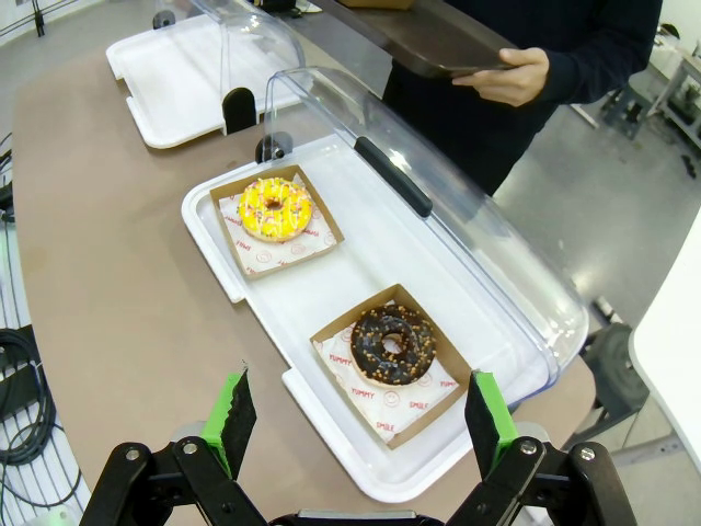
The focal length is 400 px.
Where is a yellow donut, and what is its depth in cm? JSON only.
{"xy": [276, 208], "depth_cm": 49.7}
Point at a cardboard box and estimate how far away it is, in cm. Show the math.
Position in the image: (288, 172)
Edge pixels: (226, 237), (322, 201)
Size in pixels = √((322 − 226)² + (237 − 201)²) = 103 px
Physical size ≈ 13.5 cm
Depth = focal length × physical size ÷ size in pixels = 400 × 13.5 ÷ 103 = 52.4 cm
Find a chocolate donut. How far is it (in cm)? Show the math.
Position in the image: (395, 322)
Edge pixels: (352, 345), (434, 345)
Size in pixels = 434 − 352 = 82 px
Physical size ≈ 9.1 cm
Depth = focal length × physical size ÷ size in pixels = 400 × 9.1 ÷ 82 = 44.4 cm
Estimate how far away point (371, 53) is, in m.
2.542
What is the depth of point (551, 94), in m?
0.409
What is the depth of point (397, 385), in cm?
40.0
